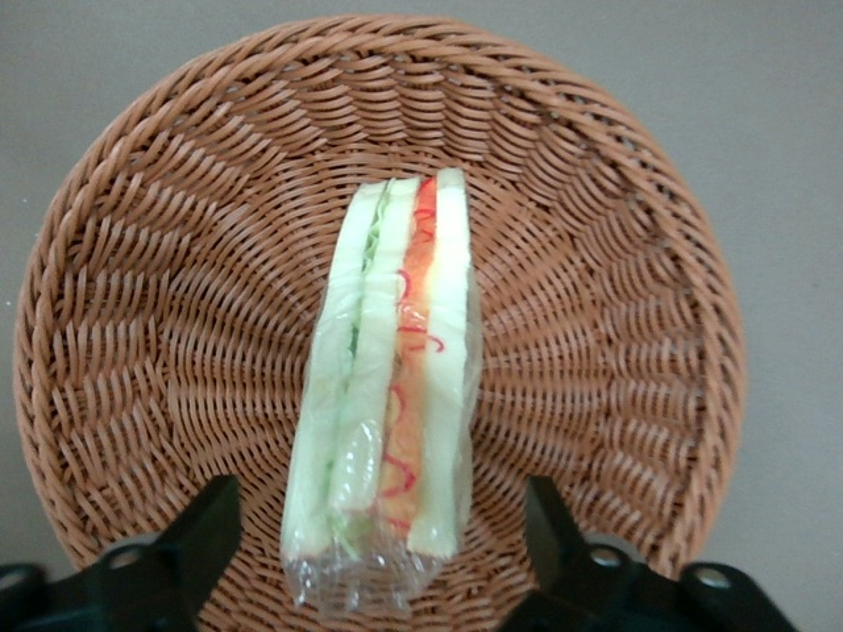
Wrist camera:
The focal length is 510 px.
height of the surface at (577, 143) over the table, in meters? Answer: 0.050 meters
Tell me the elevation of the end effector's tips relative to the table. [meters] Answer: 0.097 meters
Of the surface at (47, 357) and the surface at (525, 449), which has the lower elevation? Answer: the surface at (525, 449)
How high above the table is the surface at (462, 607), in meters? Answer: 0.029 meters
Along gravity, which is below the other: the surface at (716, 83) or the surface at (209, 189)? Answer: the surface at (716, 83)
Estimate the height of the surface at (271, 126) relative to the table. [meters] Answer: 0.032 meters
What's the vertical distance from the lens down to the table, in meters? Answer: 0.253 meters
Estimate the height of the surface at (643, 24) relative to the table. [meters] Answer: 0.000 meters
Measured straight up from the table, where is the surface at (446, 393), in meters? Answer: 0.106 meters
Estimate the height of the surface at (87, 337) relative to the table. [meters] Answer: 0.038 meters
